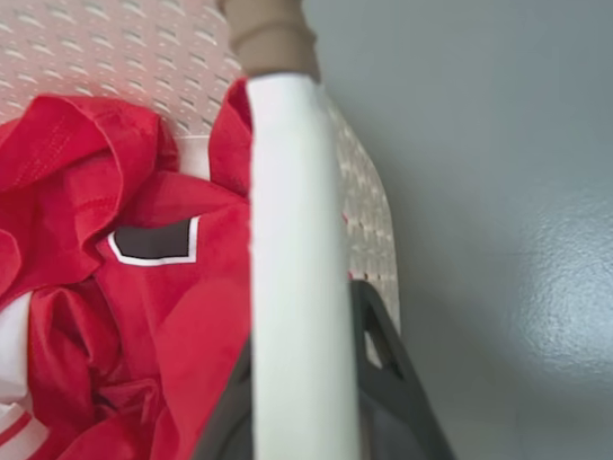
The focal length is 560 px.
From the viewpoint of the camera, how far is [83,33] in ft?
0.535

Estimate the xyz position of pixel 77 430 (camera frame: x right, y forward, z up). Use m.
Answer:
(-0.081, 0.191, -0.071)

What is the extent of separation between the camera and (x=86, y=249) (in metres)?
0.196

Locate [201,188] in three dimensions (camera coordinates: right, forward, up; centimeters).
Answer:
(-3.6, 19.0, 1.4)

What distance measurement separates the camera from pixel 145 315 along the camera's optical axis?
0.620 ft

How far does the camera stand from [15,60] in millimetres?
179

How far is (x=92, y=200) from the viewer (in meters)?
0.194

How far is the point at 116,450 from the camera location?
0.178 m

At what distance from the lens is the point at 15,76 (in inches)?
7.37

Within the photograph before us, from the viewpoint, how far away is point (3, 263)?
0.646ft

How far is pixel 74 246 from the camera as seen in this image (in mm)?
201
